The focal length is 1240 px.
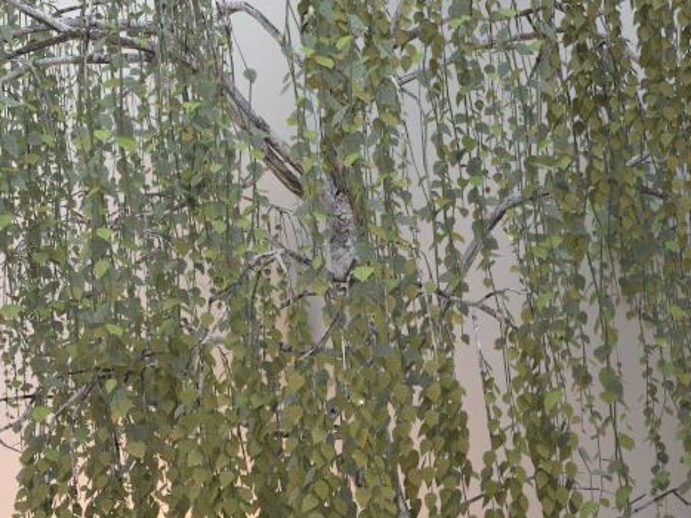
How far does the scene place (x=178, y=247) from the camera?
1817mm

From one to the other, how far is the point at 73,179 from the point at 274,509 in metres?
0.77

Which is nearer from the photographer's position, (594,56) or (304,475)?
(304,475)

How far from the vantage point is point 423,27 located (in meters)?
1.96

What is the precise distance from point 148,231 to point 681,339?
4.21 feet

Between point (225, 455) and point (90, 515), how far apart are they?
1.78ft

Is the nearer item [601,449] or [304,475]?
[304,475]

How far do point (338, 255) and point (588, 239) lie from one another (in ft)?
2.62

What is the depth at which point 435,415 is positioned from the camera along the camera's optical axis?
1.52m

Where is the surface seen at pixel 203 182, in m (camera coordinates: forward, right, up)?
(1.95, -0.21, 0.11)

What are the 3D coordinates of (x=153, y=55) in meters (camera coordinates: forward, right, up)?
(2.51, -0.36, 0.38)

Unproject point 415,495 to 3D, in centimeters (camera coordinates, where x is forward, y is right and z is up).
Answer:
(152, 9, -29)

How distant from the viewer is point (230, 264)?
2008 millimetres

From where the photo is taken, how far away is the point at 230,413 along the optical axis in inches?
62.6

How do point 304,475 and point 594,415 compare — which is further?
point 594,415

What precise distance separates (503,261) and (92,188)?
4.90ft

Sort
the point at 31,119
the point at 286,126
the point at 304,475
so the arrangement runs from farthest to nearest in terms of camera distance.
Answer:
1. the point at 286,126
2. the point at 31,119
3. the point at 304,475

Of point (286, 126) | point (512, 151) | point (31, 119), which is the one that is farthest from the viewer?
point (286, 126)

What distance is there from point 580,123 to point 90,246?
0.77 metres

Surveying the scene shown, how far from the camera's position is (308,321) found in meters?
3.35

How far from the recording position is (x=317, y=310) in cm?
334

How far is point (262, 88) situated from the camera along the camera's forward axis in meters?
3.48

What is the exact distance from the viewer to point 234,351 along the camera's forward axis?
171cm
